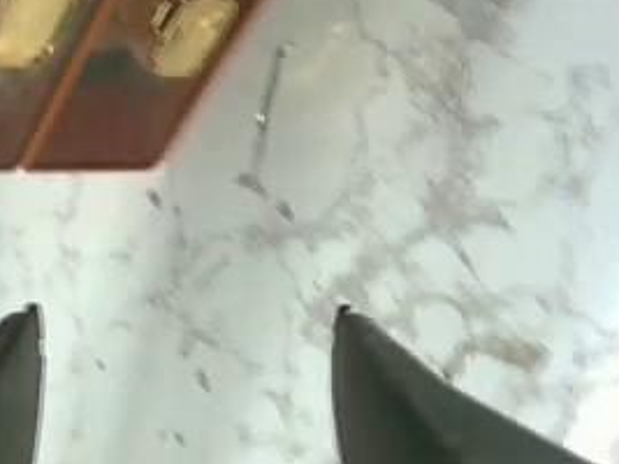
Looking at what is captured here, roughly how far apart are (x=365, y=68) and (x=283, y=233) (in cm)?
7.4

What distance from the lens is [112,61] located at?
13.04 inches

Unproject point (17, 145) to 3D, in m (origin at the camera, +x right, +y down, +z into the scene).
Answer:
(-0.111, -0.033, 0.334)

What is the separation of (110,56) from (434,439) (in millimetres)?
263

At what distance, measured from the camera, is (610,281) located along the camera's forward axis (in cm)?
28.6

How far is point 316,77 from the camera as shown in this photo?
353 millimetres

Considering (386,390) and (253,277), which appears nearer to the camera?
(386,390)

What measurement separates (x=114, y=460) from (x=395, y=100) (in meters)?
0.235

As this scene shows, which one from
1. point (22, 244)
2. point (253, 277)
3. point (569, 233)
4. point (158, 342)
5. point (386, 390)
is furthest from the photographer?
point (22, 244)

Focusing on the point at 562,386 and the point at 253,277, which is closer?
the point at 562,386

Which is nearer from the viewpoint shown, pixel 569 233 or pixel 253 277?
pixel 569 233

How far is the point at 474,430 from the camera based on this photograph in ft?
0.324

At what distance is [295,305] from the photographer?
14.41 inches

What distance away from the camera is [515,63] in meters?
0.301

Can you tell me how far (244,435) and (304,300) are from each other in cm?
6.9

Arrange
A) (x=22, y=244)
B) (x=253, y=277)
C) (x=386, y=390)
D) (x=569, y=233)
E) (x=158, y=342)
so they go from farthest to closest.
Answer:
(x=22, y=244) > (x=158, y=342) > (x=253, y=277) > (x=569, y=233) > (x=386, y=390)

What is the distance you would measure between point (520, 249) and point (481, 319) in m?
0.028

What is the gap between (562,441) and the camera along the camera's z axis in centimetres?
29.9

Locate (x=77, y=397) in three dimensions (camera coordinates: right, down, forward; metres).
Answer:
(-0.121, 0.086, 0.464)

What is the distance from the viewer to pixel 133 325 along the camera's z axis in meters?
0.432

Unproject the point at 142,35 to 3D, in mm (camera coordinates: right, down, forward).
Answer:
(-62, -73, 330)

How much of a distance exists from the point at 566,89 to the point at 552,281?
60mm

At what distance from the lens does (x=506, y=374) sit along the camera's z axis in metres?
0.309
